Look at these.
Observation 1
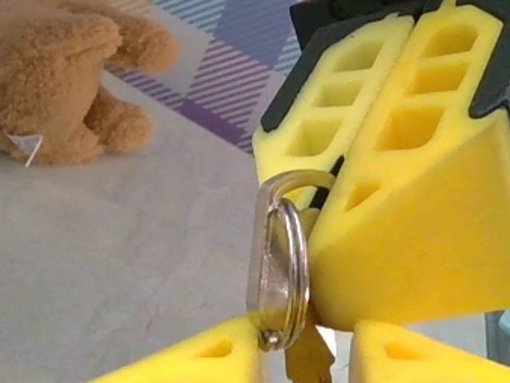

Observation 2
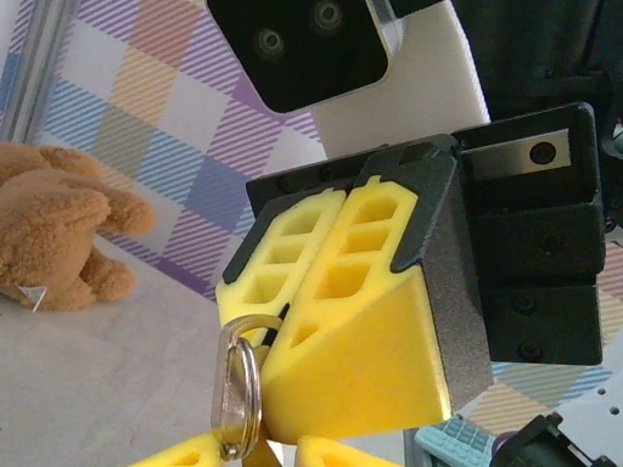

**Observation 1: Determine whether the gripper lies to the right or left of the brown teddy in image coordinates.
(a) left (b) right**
b

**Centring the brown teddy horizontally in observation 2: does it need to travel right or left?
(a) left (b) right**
b

